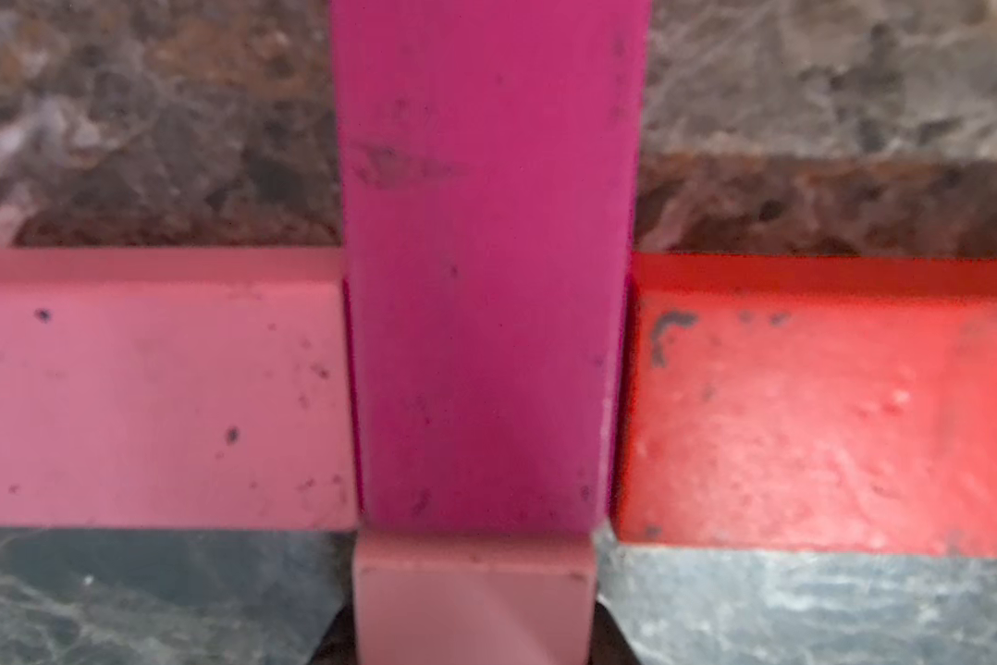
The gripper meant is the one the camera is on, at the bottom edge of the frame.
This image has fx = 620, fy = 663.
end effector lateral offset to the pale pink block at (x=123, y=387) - 4 cm to the left
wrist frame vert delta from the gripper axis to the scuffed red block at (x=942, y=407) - 5 cm up
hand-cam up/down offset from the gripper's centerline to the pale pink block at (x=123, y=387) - 5 cm up
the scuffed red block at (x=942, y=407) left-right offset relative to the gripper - 5 cm to the right
